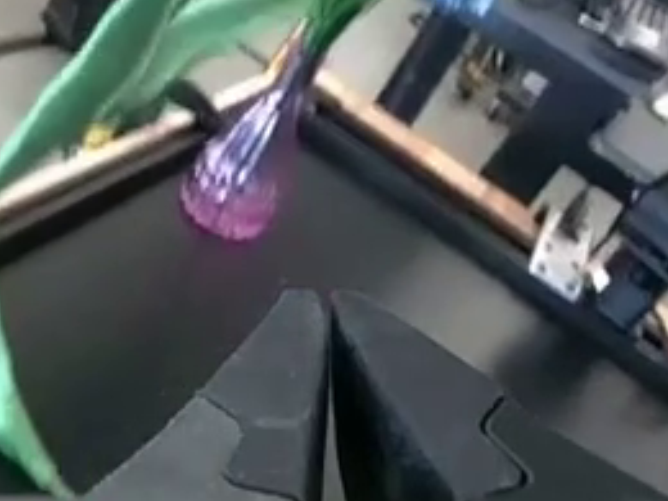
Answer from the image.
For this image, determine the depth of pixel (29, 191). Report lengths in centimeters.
roughly 49.8 centimeters
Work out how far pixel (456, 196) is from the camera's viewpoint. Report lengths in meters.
roughly 0.831 meters
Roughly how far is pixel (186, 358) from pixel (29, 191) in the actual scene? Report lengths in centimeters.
roughly 14.2 centimeters
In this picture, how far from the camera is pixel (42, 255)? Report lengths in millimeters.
roughly 483 millimeters
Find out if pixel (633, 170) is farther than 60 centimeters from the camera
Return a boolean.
true
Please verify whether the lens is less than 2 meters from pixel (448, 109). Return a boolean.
false
